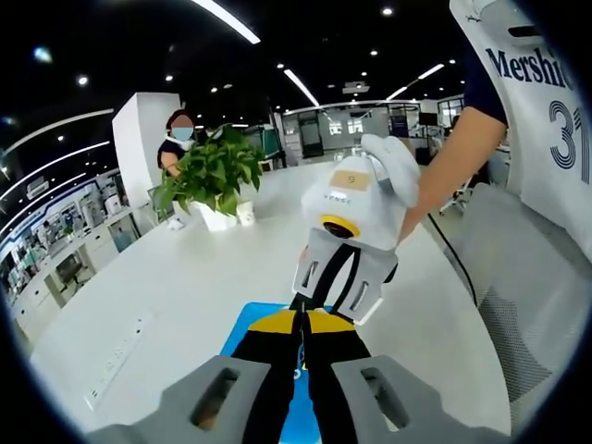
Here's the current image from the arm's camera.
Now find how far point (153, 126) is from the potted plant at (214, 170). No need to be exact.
3070 mm
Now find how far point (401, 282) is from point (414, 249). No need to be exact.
109 mm
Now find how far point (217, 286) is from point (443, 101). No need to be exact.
6664 mm
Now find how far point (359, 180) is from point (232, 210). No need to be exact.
498 mm
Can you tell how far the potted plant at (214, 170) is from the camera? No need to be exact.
485 mm
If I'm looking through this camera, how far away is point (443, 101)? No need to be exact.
3699 mm
